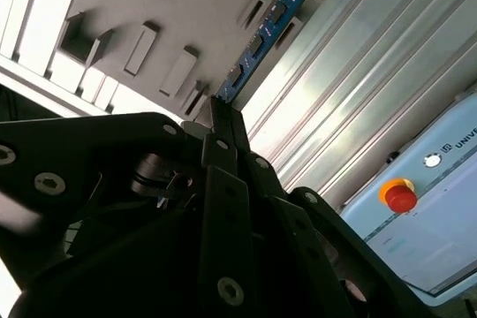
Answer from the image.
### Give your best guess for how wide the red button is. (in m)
approx. 0.029m

